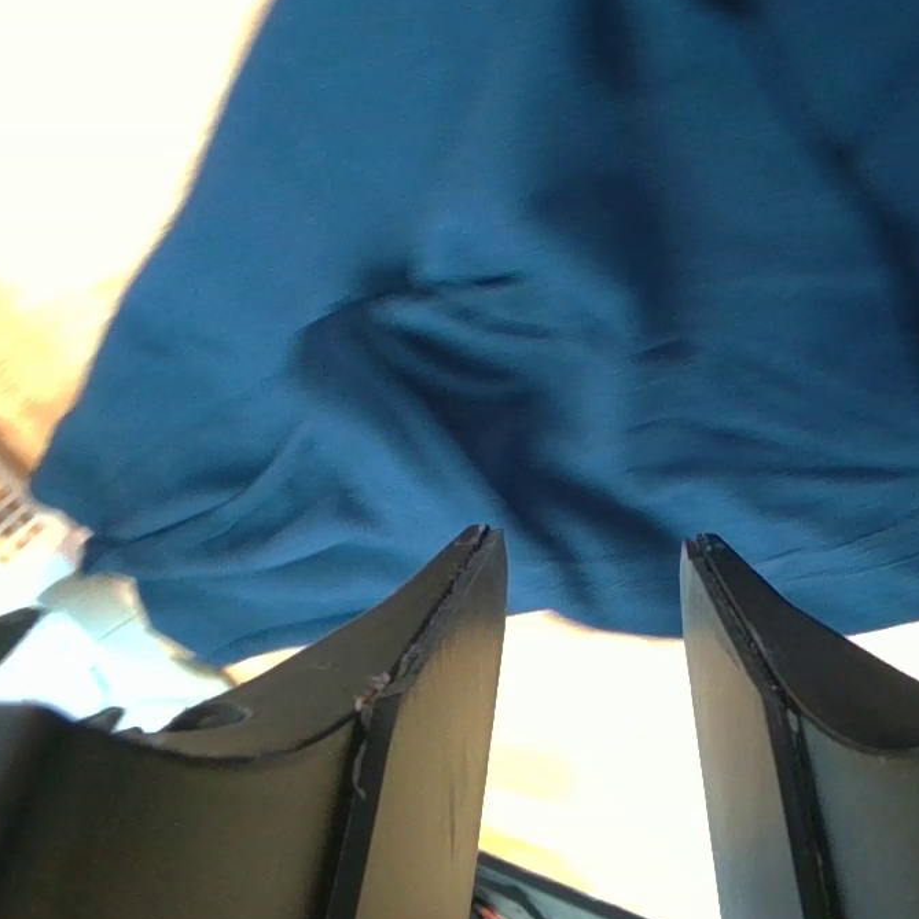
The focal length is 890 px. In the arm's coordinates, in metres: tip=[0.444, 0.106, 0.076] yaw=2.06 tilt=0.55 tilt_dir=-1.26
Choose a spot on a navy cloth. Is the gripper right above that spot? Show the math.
Navy cloth: at (911, 265)
Going straight down, the gripper lands at: (739, 345)
Gap right in the picture ≈ 0.029 m
Gap up in the picture ≈ 0.030 m
Picture right, in the arm's axes = (cos(yaw), sin(yaw)) = (cos(2.06), sin(2.06)) = (-0.470, 0.883)
Picture up, in the arm's axes = (-sin(yaw), cos(yaw)) = (-0.883, -0.470)
Move = gap right · picture right + gap up · picture up = 0.029 · (-0.470, 0.883) + 0.030 · (-0.883, -0.470) = (-0.040, 0.012) m
New position = tip + move = (0.444, 0.106) + (-0.040, 0.012) = (0.404, 0.118) m
Length of the move = √((-0.040)² + 0.012²) = 0.042 m
Lined up (within 0.02 m)? 0.042 ≥ 0.02, so no
